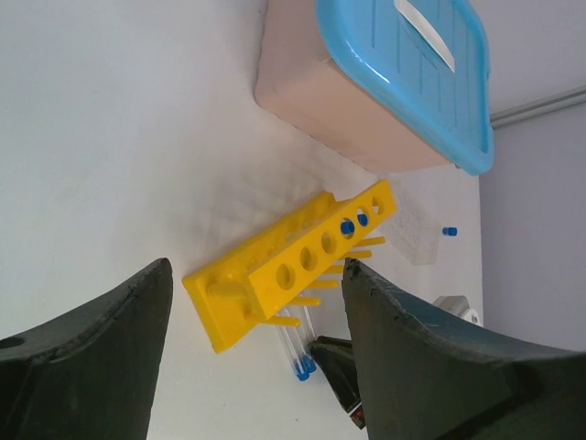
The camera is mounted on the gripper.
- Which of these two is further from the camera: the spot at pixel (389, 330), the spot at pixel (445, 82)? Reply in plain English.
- Between the spot at pixel (389, 330) and the spot at pixel (445, 82), the object deeper in the scene is the spot at pixel (445, 82).
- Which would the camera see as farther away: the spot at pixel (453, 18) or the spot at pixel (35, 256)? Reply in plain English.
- Checking the spot at pixel (453, 18) against the spot at pixel (35, 256), the farther from the camera turns out to be the spot at pixel (453, 18).
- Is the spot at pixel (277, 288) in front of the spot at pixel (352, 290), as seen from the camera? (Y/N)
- N
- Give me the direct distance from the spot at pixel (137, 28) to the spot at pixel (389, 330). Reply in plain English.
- The segment joining the spot at pixel (137, 28) and the spot at pixel (389, 330) has a length of 36.4 cm.
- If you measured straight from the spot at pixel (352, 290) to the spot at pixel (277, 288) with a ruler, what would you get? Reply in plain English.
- The real-world distance between the spot at pixel (352, 290) and the spot at pixel (277, 288) is approximately 18.1 cm.
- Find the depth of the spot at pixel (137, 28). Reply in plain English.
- Judging by eye, the spot at pixel (137, 28) is 34.9 cm from the camera.
